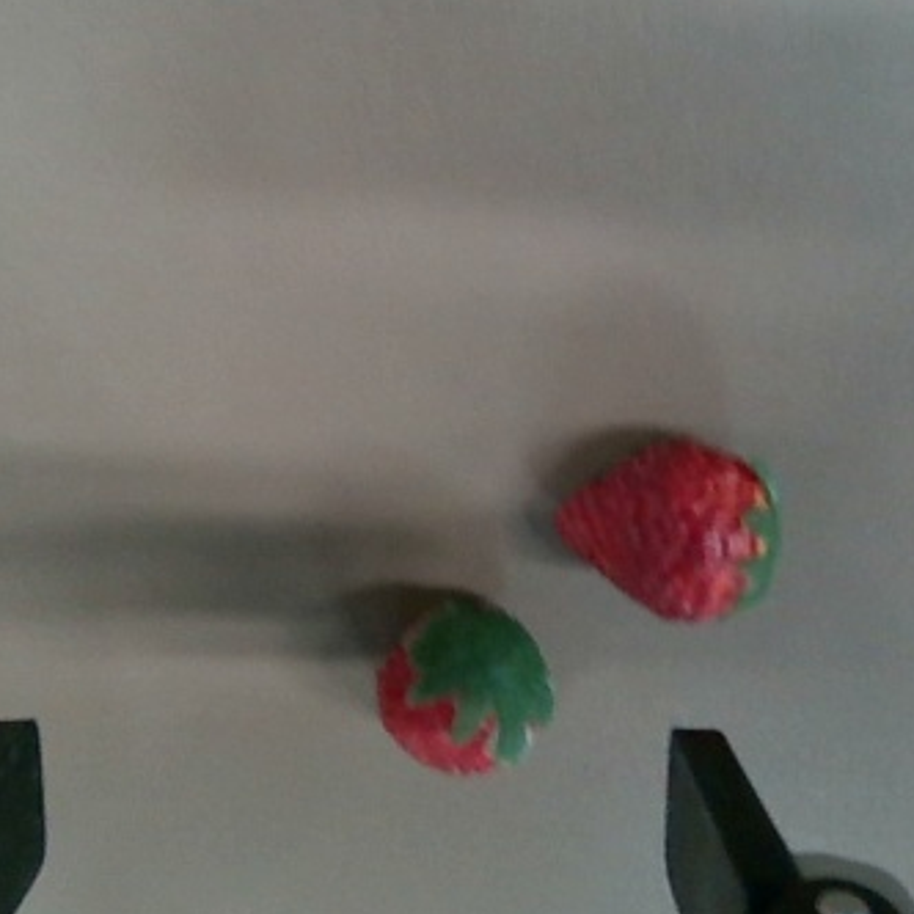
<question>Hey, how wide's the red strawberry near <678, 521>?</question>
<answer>roughly 3.3 centimeters</answer>
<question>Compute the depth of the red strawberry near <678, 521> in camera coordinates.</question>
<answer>roughly 17.9 centimeters</answer>
